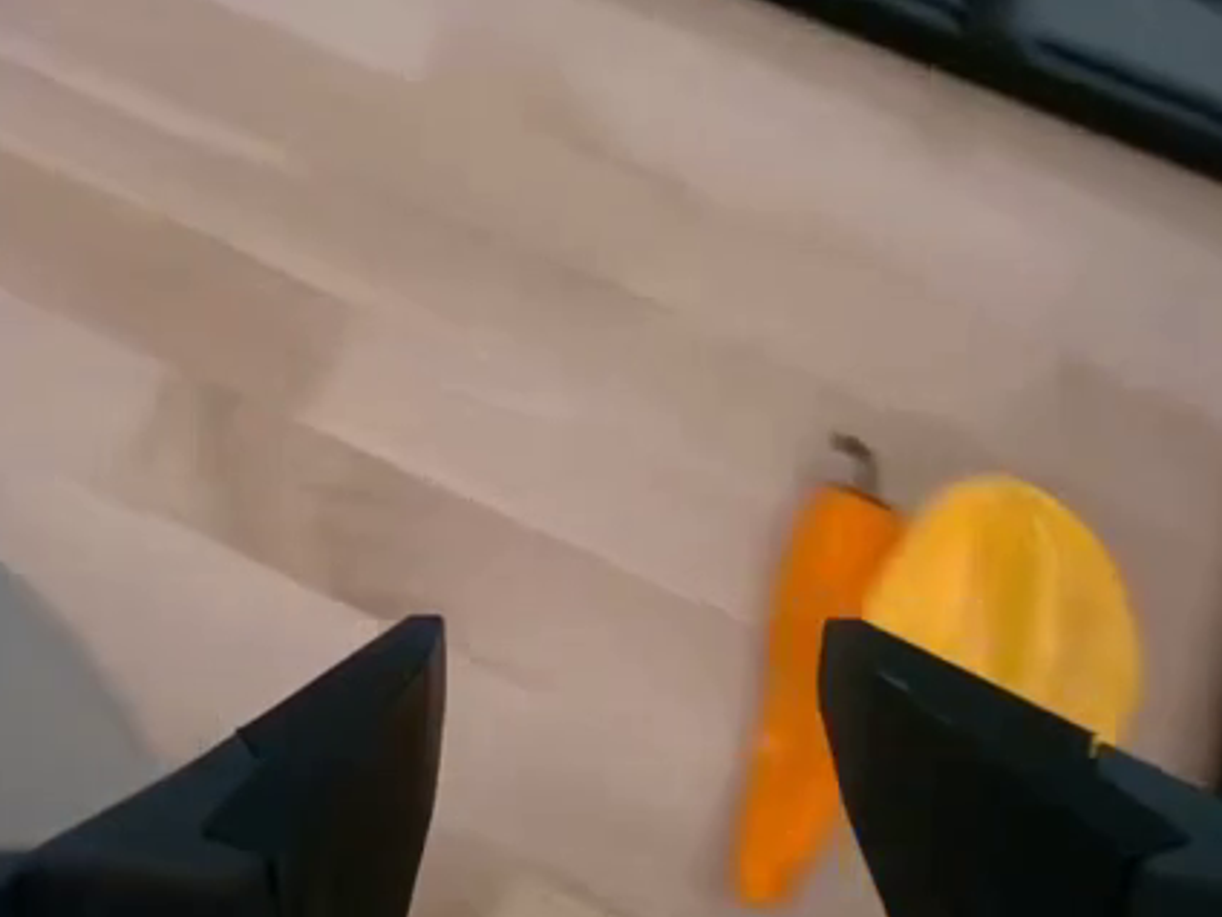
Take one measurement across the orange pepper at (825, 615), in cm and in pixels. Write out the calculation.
True size ≈ 14.8 cm
Opposite edges: (767, 900), (861, 443)
Apparent size = √((861 − 767)² + (900 − 443)²) = 467 px
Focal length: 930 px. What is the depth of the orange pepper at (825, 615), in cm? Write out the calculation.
Distance = focal length × true size ÷ apparent size = 930 × 14.8 ÷ 467 = 29.5 cm
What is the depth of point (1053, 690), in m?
0.234
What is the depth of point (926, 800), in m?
0.081
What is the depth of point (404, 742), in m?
0.081
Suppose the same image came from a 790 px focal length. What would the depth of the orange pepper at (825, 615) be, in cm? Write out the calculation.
Distance = focal length × true size ÷ apparent size = 790 × 14.8 ÷ 467 = 25.0 cm
